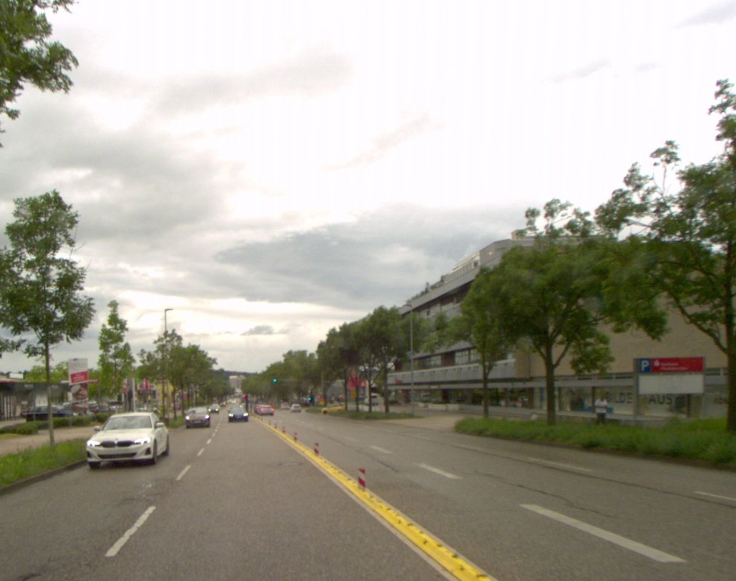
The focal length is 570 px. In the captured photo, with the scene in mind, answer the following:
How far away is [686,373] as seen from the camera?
29.5 m

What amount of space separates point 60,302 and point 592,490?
13760mm

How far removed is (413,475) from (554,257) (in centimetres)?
1662

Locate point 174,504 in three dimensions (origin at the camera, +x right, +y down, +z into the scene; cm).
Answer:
(-323, 352, 860)

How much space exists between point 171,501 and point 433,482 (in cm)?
509

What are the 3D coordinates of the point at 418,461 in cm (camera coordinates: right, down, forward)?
(125, 444, 1486)

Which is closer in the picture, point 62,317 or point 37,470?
point 37,470

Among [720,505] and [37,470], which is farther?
[37,470]

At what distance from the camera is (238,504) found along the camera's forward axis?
8374 millimetres

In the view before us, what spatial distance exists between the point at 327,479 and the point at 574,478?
4957 millimetres

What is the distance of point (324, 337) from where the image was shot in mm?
69621

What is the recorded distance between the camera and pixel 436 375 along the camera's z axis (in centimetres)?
8297

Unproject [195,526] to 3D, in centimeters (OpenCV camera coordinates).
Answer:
(-236, 319, 704)

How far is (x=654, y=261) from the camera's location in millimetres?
16421

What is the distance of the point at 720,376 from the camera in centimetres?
3605

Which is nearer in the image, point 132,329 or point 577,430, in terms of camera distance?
point 577,430

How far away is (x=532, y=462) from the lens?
14766 mm

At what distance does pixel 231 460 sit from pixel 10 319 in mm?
7337

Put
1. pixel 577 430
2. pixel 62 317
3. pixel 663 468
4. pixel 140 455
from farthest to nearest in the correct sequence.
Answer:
pixel 577 430 → pixel 62 317 → pixel 663 468 → pixel 140 455

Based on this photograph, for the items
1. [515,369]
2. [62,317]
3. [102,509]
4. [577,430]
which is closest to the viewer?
[102,509]

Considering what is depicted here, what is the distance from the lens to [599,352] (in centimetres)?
2993

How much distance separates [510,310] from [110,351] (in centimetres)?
1803

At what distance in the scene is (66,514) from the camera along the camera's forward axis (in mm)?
7881
